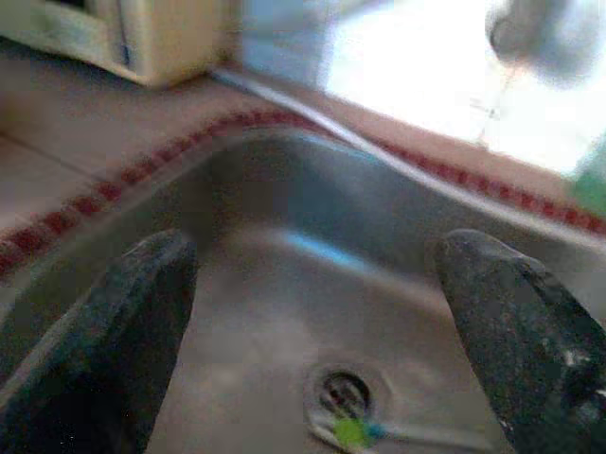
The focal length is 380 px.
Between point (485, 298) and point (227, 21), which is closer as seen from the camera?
point (485, 298)

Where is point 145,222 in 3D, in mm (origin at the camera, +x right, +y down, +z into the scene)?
(-115, 1, 283)

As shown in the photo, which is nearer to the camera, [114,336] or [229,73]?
[114,336]

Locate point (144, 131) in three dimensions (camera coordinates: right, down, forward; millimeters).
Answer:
(-126, -73, 308)

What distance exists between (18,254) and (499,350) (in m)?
0.232

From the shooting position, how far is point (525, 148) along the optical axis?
37.1cm

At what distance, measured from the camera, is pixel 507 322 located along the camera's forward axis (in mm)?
71

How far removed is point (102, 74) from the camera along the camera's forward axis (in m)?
0.364

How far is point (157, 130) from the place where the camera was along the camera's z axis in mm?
313

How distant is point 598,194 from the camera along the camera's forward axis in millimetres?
318

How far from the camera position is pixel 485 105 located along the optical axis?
367 mm

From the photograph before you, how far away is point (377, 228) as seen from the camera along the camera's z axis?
15.18 inches

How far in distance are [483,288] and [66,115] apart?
13.18 inches

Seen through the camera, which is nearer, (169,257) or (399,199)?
(169,257)

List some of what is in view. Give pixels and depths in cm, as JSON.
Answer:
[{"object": "steel sink", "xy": [284, 284], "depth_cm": 40.6}, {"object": "green-tipped toothbrush", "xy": [365, 432], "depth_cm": 31.1}]

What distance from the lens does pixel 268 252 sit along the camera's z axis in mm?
424

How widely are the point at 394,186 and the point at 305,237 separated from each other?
12.2 centimetres

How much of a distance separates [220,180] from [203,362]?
0.165 metres
